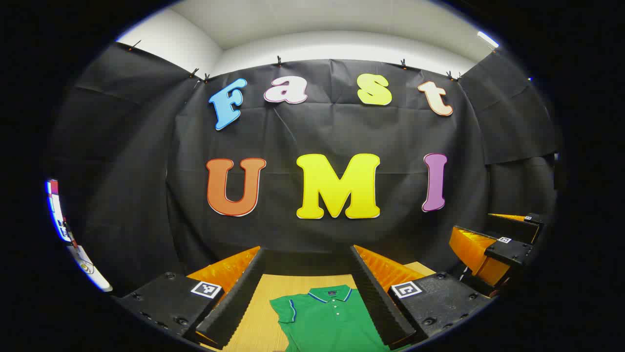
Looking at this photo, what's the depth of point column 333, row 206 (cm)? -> About 56.3 cm
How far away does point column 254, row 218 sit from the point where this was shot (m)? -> About 0.553 m
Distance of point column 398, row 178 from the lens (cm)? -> About 57.4 cm
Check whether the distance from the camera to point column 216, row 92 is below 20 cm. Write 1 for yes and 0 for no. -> 0
